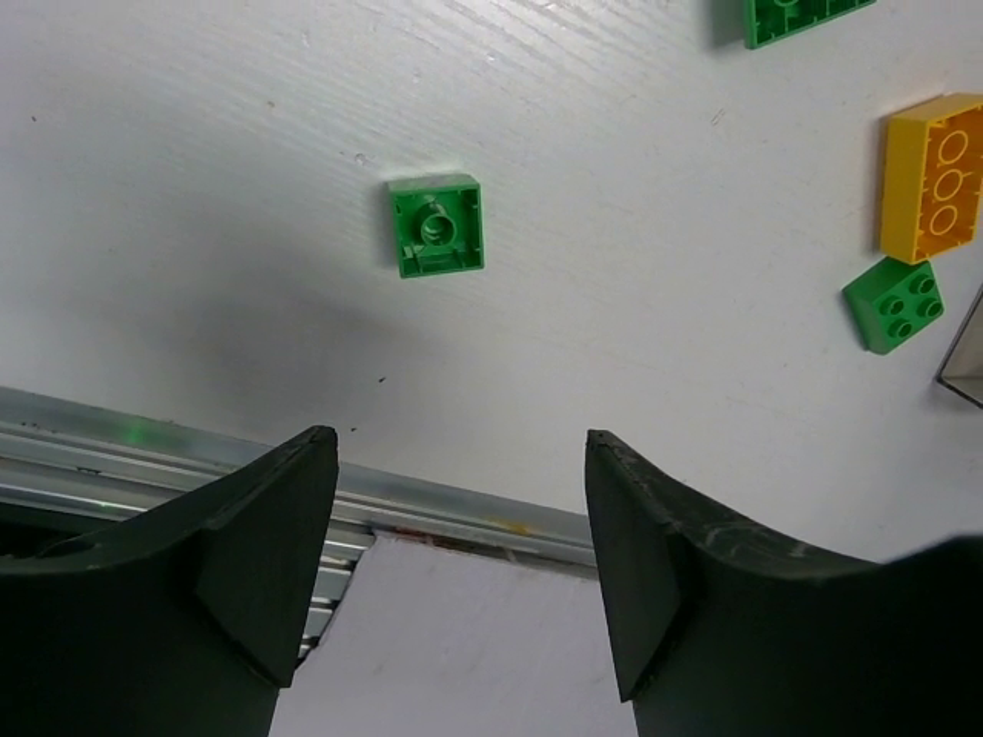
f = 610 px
### To drag the green brick seen at x=896, y=300 toward the centre of the photo, which way should it be pulled, left or right?
left

### Would the green brick seen at x=896, y=300 mostly fit inside a crop of the image's left half?
no

### A person stands in front of the camera, facing it. Which of their hands, left or right, is nearer to the orange-yellow brick seen at x=933, y=175?
left

